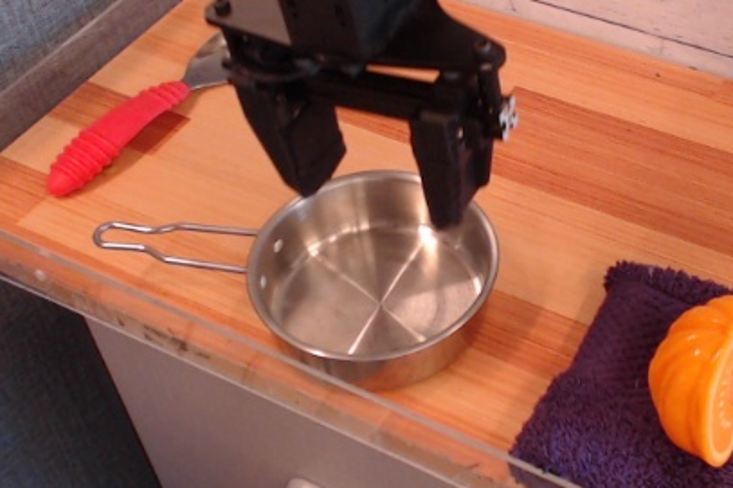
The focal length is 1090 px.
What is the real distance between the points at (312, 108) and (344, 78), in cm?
3.1
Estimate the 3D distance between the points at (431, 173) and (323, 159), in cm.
6.0
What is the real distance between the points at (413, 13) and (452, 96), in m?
0.030
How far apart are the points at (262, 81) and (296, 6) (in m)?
0.040
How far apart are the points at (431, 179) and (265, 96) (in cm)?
5.9
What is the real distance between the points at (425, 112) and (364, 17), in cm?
3.2
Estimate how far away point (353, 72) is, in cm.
34.1
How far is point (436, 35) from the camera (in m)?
0.318
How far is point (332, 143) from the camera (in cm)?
37.9
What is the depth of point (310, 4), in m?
0.309
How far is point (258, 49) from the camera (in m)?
0.344
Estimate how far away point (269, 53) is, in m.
0.343
